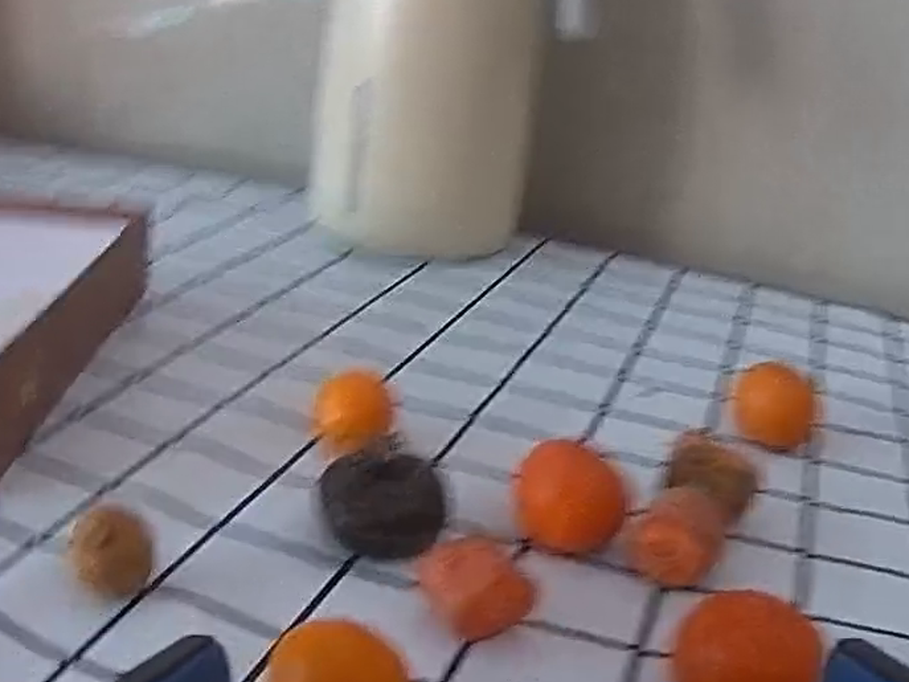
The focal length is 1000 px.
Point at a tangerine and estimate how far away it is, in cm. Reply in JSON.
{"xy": [565, 493], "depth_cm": 32.2}
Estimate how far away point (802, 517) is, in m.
0.380
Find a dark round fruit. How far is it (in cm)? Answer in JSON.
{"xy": [381, 498], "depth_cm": 31.1}
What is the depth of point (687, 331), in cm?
54.9
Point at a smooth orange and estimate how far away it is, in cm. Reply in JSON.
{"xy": [741, 648], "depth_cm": 24.7}
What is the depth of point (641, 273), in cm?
63.7
